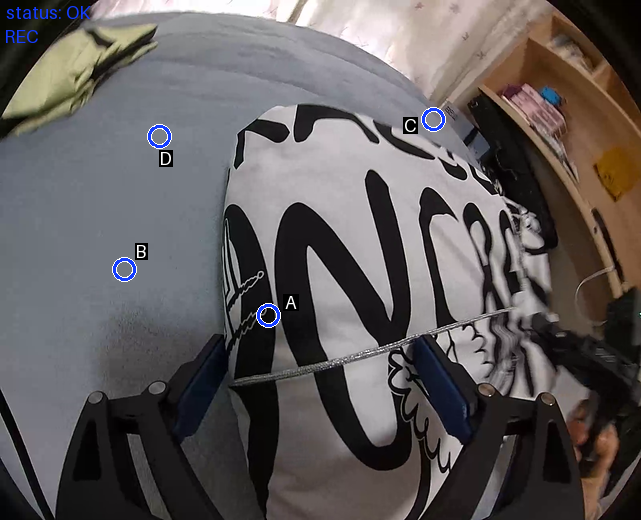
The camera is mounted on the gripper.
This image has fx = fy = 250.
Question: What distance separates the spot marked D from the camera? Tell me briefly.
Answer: Approximately 149 millimeters.

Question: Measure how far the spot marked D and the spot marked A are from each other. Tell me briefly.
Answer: 179 millimeters or so.

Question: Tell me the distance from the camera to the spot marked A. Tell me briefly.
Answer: About 100 millimeters from the camera.

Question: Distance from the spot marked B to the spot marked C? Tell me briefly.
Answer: About 749 millimeters.

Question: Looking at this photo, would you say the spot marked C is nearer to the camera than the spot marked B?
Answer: No.

